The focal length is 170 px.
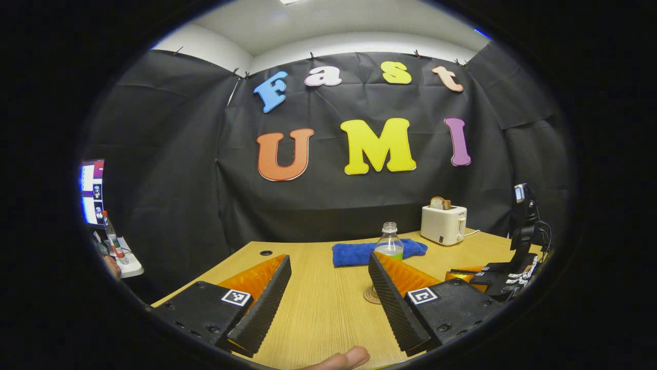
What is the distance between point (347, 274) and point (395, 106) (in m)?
0.823

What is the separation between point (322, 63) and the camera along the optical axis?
2.297ft

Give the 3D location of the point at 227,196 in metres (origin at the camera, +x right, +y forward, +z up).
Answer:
(-0.498, 0.696, -0.050)

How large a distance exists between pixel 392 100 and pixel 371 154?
361 mm

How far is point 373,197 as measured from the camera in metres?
0.660

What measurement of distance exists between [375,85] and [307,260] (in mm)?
957

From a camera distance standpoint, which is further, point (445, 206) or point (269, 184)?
point (269, 184)

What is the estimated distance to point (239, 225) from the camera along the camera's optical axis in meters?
0.705

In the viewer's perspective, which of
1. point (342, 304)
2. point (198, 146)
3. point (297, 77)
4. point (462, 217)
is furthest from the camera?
point (297, 77)

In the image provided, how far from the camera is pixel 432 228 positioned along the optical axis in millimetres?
535

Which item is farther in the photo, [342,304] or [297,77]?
[297,77]

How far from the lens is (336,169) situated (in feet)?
2.217

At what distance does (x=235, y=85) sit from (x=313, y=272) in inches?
47.84

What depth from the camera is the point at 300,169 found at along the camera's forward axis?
27.13 inches

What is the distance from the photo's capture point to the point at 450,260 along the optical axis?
346mm

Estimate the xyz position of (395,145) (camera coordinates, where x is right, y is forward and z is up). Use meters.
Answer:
(0.299, 0.650, 0.206)

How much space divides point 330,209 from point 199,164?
653 mm

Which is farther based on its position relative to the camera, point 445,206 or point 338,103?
point 338,103

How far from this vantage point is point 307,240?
2.287ft

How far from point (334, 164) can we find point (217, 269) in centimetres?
63.7

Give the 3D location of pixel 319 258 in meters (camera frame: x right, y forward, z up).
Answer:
(-0.030, 0.516, -0.281)

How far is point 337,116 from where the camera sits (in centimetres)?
67.8

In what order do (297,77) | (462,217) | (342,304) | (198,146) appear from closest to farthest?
1. (342,304)
2. (462,217)
3. (198,146)
4. (297,77)
